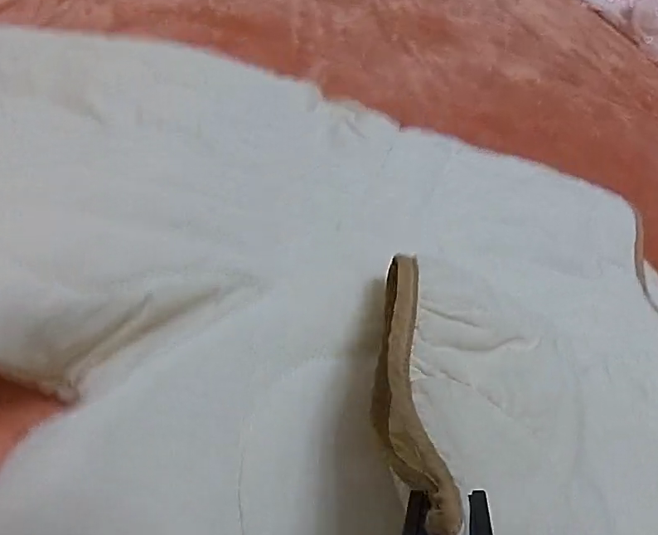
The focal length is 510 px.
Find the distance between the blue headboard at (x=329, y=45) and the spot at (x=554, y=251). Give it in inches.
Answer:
Not found.
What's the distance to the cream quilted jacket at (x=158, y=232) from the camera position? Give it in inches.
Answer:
7.0
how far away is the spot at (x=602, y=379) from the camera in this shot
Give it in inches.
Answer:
8.5
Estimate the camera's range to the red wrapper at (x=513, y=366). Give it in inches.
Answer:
Red wrapper not found.
